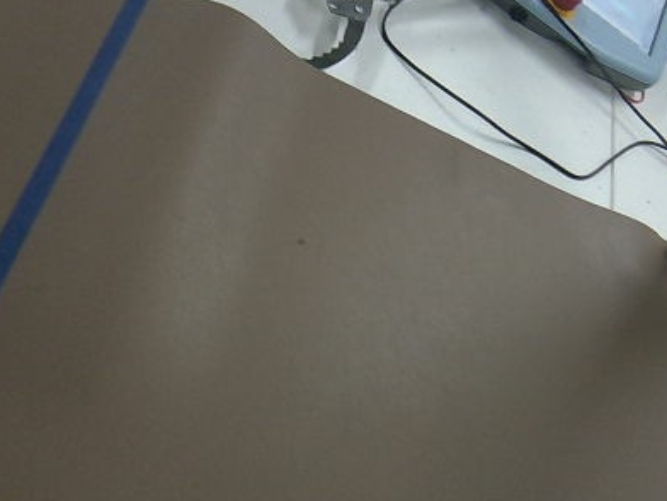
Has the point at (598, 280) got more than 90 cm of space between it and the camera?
No.
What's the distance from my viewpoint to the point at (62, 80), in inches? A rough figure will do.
15 in, roughly.
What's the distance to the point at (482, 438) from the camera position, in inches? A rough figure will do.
It's roughly 15 in from the lens.
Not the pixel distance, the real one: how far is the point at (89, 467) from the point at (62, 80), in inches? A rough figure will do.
7 in
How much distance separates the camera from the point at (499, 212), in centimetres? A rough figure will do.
Estimated at 47 cm.
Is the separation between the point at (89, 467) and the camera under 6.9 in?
No.
